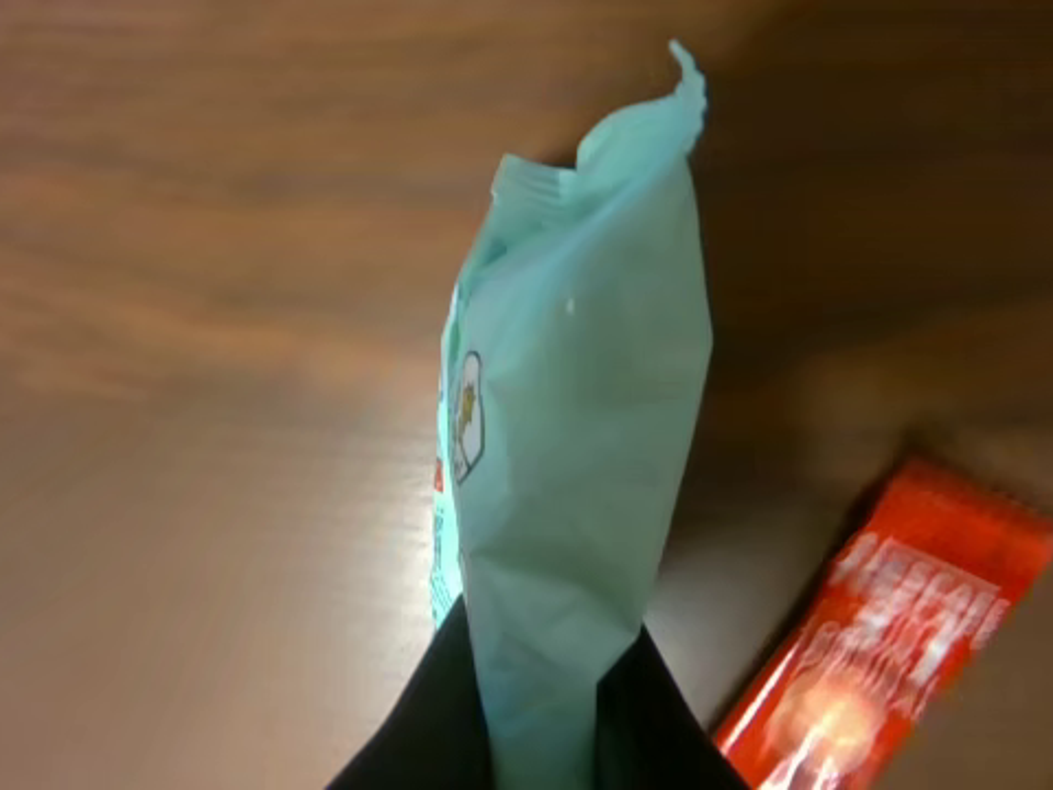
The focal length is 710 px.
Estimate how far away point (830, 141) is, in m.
0.125
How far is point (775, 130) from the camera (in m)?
0.126
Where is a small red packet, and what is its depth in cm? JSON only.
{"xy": [929, 573], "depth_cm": 13.3}
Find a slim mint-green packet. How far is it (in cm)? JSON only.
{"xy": [558, 494], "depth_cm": 6.8}
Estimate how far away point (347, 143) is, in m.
0.148
